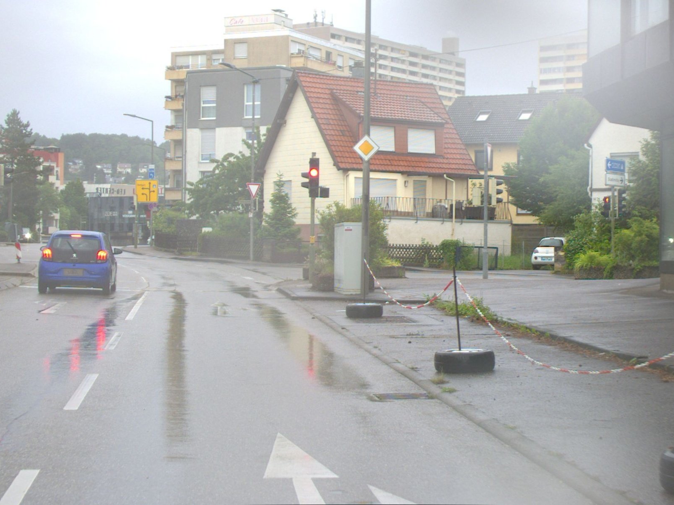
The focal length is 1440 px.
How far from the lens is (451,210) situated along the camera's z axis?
69313mm

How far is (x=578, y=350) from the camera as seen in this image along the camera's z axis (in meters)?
17.1

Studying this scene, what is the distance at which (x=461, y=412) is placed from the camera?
1194 cm

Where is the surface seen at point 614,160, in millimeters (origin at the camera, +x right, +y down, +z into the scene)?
(11307, -3731, 58540)

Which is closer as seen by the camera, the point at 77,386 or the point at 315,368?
the point at 77,386

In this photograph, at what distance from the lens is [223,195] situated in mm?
75648

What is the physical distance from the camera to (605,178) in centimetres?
5875

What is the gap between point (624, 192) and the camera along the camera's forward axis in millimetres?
54703

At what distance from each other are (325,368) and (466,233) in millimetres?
51097

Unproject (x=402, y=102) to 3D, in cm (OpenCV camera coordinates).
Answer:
(317, -724, 7010)

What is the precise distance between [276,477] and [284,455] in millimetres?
751

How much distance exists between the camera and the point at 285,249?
213 feet

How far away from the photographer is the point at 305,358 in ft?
54.7

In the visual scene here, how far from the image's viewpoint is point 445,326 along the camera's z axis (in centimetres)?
2138

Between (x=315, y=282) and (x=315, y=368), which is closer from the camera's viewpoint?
(x=315, y=368)

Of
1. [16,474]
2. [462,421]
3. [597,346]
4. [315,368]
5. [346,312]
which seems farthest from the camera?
[346,312]

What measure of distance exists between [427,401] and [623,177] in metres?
43.2

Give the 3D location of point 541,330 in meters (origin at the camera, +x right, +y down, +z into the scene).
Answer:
(2.82, 1.06, 19.84)

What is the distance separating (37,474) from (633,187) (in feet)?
158

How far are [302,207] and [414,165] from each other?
6015 millimetres

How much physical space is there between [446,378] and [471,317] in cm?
948

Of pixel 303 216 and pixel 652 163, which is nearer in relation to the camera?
pixel 652 163

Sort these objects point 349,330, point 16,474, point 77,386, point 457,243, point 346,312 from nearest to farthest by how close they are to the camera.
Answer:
point 16,474, point 77,386, point 349,330, point 346,312, point 457,243
